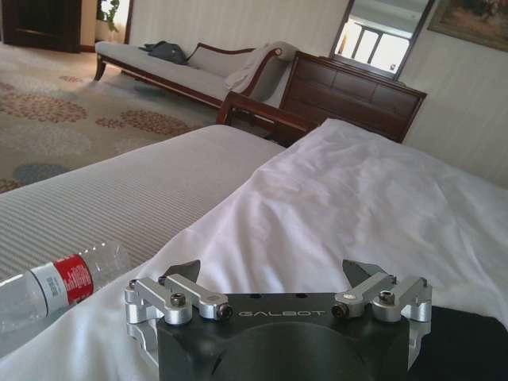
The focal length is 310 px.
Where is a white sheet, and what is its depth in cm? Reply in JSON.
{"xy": [350, 194], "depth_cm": 64.9}
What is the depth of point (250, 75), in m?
2.710
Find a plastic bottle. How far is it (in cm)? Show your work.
Pixel: (50, 287)
Opposite edges: (51, 263), (68, 305)
Apparent size = sqrt((68 - 51)^2 + (305 - 263)^2) = 45 px
True size ≈ 5.7 cm
Distance = focal length * true size / apparent size = 310 * 5.7 / 45 = 39.3 cm
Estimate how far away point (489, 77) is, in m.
2.777
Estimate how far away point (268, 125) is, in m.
3.313
